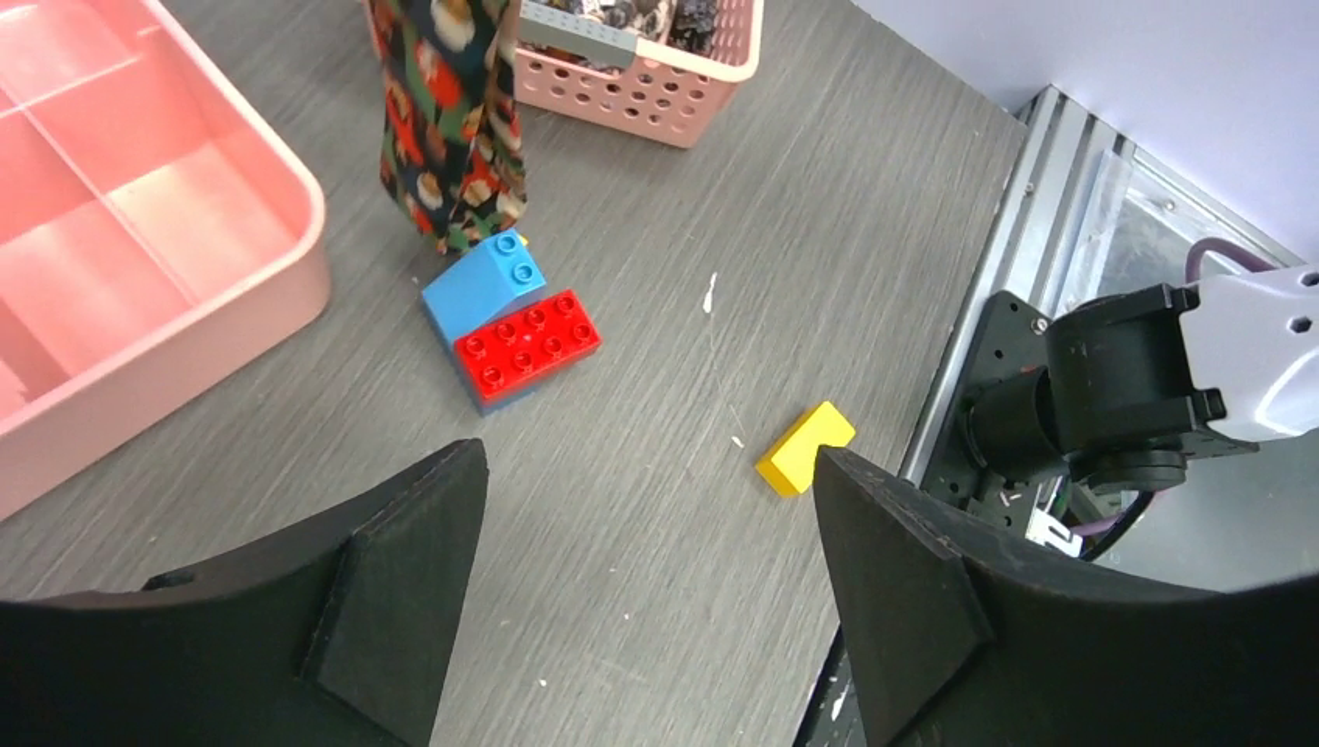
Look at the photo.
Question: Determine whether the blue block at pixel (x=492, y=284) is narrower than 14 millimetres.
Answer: No

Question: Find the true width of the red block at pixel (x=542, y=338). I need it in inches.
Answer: 1.3 inches

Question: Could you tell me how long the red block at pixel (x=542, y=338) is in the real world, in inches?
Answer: 2.5 inches

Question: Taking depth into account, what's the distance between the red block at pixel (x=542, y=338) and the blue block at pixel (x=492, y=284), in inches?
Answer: 1.4 inches

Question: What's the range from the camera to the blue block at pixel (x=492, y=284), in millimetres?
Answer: 311 millimetres

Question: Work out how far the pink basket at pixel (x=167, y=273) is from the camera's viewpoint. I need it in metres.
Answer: 0.317 metres

